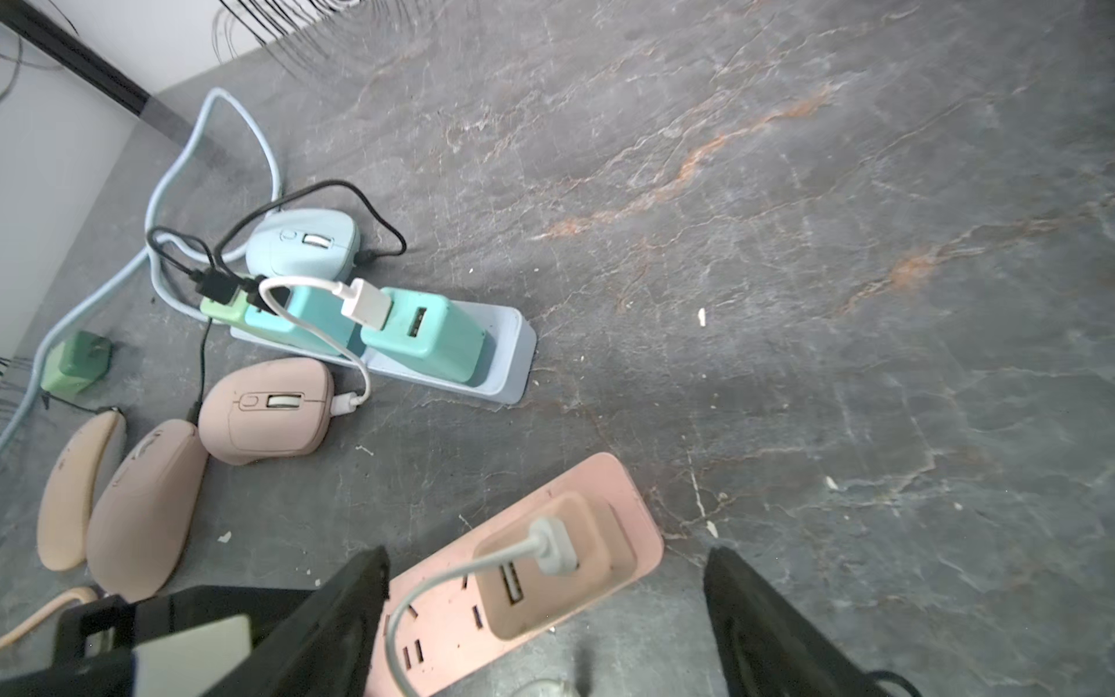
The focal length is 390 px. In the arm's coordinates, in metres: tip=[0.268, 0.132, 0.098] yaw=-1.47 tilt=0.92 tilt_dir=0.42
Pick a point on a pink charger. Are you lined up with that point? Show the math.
Pink charger: at (590, 560)
Where the gripper would land if it went straight down: (559, 565)
Offset right in the picture ≈ 0.007 m
Offset up in the picture ≈ 0.000 m
Picture right, in the arm's axes = (cos(yaw), sin(yaw)) = (cos(-1.47), sin(-1.47)) = (0.101, -0.995)
Picture up, in the arm's axes = (-sin(yaw), cos(yaw)) = (0.995, 0.101)
Move = offset right × picture right + offset up × picture up = 0.007 × (0.101, -0.995) + 0.000 × (0.995, 0.101) = (0.001, -0.007) m
New position = tip + move = (0.268, 0.132) + (0.001, -0.007) = (0.269, 0.125) m
Distance to move = √(0.001² + (-0.007)²) = 0.007 m
Lined up (within 0.02 m)? 0.007 < 0.02, so yes
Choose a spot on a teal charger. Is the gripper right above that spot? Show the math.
Teal charger: at (423, 338)
Where the gripper would land if it went straight down: (559, 565)
Offset right in the picture ≈ -0.059 m
Offset up in the picture ≈ 0.071 m
Picture right, in the arm's axes = (cos(yaw), sin(yaw)) = (cos(-1.47), sin(-1.47)) = (0.101, -0.995)
Picture up, in the arm's axes = (-sin(yaw), cos(yaw)) = (0.995, 0.101)
Move = offset right × picture right + offset up × picture up = -0.059 × (0.101, -0.995) + 0.071 × (0.995, 0.101) = (0.065, 0.066) m
New position = tip + move = (0.268, 0.132) + (0.065, 0.066) = (0.333, 0.198) m
Distance to move = √(0.065² + 0.066²) = 0.093 m
Lined up (within 0.02 m)? 0.093 ≥ 0.02, so no
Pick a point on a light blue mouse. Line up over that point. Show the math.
Light blue mouse: at (304, 241)
Where the gripper would land if it went straight down: (559, 565)
Offset right in the picture ≈ -0.207 m
Offset up in the picture ≈ 0.179 m
Picture right, in the arm's axes = (cos(yaw), sin(yaw)) = (cos(-1.47), sin(-1.47)) = (0.101, -0.995)
Picture up, in the arm's axes = (-sin(yaw), cos(yaw)) = (0.995, 0.101)
Move = offset right × picture right + offset up × picture up = -0.207 × (0.101, -0.995) + 0.179 × (0.995, 0.101) = (0.157, 0.224) m
New position = tip + move = (0.268, 0.132) + (0.157, 0.224) = (0.425, 0.356) m
Distance to move = √(0.157² + 0.224²) = 0.274 m
Lined up to begin with (within 0.02 m)? 0.274 ≥ 0.02, so no
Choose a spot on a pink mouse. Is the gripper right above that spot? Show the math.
Pink mouse: at (264, 411)
Where the gripper would land if it went straight down: (559, 565)
Offset right in the picture ≈ -0.205 m
Offset up in the picture ≈ 0.064 m
Picture right, in the arm's axes = (cos(yaw), sin(yaw)) = (cos(-1.47), sin(-1.47)) = (0.101, -0.995)
Picture up, in the arm's axes = (-sin(yaw), cos(yaw)) = (0.995, 0.101)
Move = offset right × picture right + offset up × picture up = -0.205 × (0.101, -0.995) + 0.064 × (0.995, 0.101) = (0.043, 0.210) m
New position = tip + move = (0.268, 0.132) + (0.043, 0.210) = (0.311, 0.342) m
Distance to move = √(0.043² + 0.210²) = 0.214 m
Lined up (within 0.02 m)? 0.214 ≥ 0.02, so no
